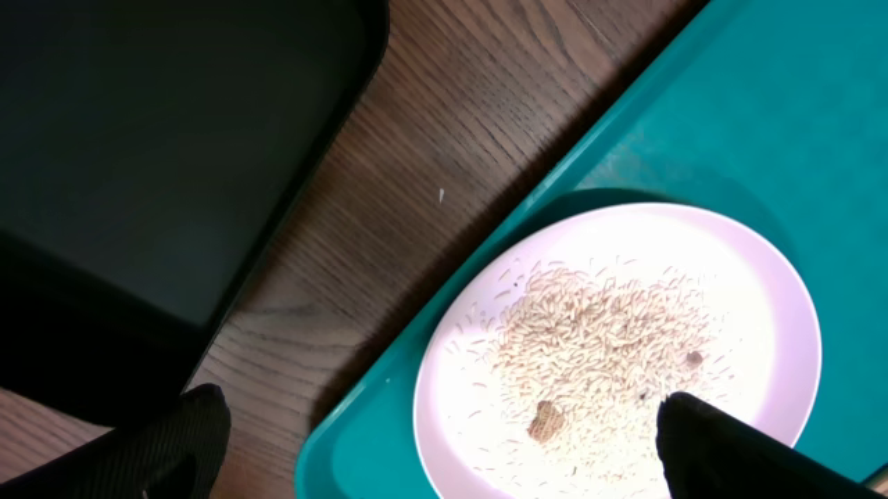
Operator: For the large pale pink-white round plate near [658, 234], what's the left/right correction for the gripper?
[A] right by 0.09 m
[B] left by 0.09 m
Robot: A
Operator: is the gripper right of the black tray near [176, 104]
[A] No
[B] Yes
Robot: B
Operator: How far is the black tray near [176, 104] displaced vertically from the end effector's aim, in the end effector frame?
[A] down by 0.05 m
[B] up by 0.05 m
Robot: B
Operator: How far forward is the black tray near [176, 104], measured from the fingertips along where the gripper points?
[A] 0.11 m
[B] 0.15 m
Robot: A
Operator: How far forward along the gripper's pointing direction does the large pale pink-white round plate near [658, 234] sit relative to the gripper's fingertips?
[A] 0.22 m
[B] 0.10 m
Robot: B
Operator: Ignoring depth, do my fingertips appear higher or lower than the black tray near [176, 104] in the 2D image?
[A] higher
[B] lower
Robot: B
